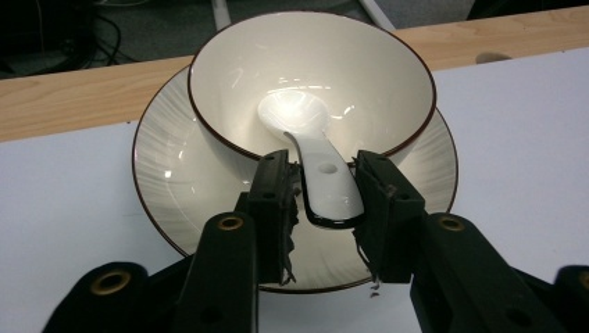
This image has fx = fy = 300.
Input: does the white bowl located at (361, 68) sit closer to the lens than the surface at (89, 79) does
Output: yep
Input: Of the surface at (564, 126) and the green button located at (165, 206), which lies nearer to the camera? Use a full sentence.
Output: I don't see any green button in this image.
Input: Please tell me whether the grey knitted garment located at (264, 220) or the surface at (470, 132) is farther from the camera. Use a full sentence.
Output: No grey knitted garment in view, so I can't say.
Input: Locate the ribbed white plate and estimate the distance from the camera (centimetres).
Output: (167, 172), 16.6 centimeters
Input: The surface at (15, 75) further away than the surface at (50, 125)?
Output: yep
